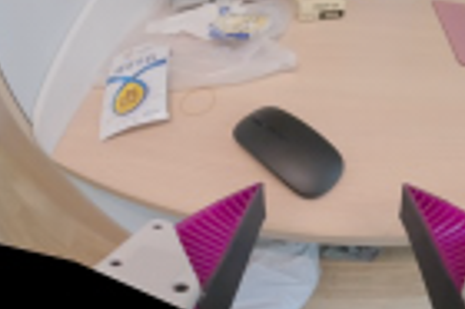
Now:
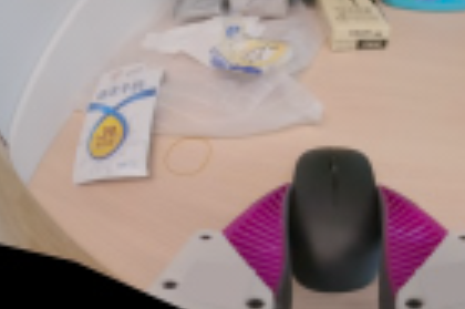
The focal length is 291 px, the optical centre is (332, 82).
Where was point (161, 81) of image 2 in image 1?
[169, 53]
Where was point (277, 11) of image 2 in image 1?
out of view
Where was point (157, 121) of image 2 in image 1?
[171, 80]
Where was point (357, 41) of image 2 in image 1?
[319, 13]
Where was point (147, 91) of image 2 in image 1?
[160, 60]
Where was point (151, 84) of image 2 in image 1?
[162, 55]
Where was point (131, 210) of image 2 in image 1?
[156, 146]
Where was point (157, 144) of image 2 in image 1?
[172, 97]
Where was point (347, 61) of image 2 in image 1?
[312, 28]
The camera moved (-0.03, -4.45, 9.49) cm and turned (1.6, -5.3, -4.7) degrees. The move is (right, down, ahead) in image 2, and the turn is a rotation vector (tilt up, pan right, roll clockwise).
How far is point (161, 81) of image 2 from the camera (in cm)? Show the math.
Same point in image 1: (169, 53)
Lens distortion: too large to triangulate
Estimated depth ~ 27.1 cm
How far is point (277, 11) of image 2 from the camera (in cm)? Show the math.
Same point in image 1: out of view, so can't triangulate
Estimated depth ~ 38.7 cm
